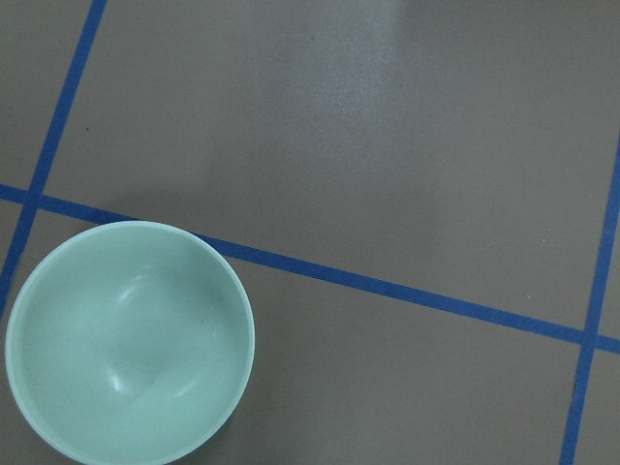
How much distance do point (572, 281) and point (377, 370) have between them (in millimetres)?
154

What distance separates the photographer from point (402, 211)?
0.317 metres

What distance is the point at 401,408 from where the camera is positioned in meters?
0.306

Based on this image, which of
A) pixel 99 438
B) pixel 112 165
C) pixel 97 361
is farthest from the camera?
pixel 112 165

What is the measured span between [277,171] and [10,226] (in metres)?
0.184

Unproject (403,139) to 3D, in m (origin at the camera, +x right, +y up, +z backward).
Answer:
(0.067, 0.066, -0.322)

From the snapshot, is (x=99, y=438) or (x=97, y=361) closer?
(x=99, y=438)

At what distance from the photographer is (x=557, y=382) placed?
313mm

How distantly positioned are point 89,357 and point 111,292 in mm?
42

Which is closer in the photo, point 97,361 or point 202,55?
point 97,361

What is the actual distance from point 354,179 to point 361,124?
0.134 ft

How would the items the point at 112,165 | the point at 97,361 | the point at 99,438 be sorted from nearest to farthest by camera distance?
the point at 99,438
the point at 97,361
the point at 112,165

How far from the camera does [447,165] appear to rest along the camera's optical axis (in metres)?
0.322

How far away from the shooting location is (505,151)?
1.067ft

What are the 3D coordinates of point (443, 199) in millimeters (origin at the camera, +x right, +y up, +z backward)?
(95, 23, -320)

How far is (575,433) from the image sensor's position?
0.311m

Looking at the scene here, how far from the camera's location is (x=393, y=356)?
0.309 m

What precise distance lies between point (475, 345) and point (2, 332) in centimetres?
31.9

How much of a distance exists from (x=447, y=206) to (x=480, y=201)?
0.025m

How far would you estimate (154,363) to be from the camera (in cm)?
28.7

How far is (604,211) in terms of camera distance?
32.6 cm

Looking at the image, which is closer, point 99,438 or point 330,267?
point 99,438

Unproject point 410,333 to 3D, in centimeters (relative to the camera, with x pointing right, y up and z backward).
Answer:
(7.0, -7.1, -31.1)
